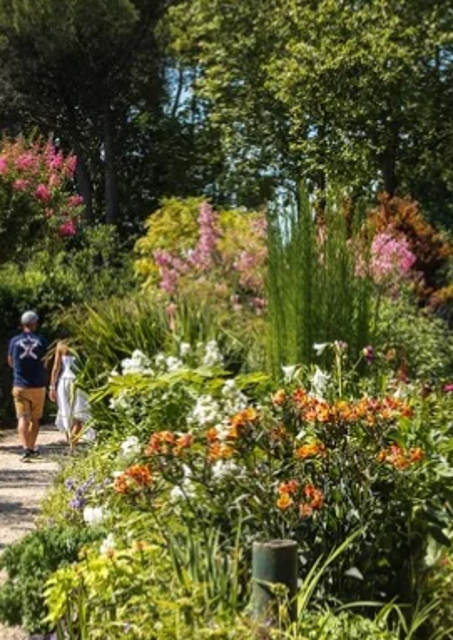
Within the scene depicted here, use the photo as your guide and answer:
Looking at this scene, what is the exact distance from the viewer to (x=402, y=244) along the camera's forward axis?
1654cm

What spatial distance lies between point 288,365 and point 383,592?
7.01ft

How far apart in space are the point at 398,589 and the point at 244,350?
330 centimetres

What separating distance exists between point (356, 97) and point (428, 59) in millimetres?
1761

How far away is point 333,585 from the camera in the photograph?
17.1ft

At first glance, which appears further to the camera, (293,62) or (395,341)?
(293,62)

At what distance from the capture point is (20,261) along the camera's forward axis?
18001 millimetres

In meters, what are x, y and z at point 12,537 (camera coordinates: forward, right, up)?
(9.57, -1.59, -1.62)

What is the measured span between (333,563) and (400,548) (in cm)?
41

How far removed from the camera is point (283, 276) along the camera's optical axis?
7437 millimetres

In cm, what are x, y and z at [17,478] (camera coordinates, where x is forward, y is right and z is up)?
(1297, -211, -161)

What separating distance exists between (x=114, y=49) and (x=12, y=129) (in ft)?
10.4

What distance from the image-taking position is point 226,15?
2526 centimetres

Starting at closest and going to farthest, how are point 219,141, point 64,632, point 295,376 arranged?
point 64,632 → point 295,376 → point 219,141

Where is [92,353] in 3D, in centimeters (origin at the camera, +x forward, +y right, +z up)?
(908, -95, -24)

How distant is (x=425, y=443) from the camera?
602cm

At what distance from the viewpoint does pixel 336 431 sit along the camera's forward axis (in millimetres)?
5249

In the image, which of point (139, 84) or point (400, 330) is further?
point (139, 84)

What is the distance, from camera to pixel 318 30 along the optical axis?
78.6 ft

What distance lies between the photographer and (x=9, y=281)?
22051 millimetres

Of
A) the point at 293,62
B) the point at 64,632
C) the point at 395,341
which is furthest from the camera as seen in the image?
the point at 293,62

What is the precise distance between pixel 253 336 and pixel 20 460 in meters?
6.77
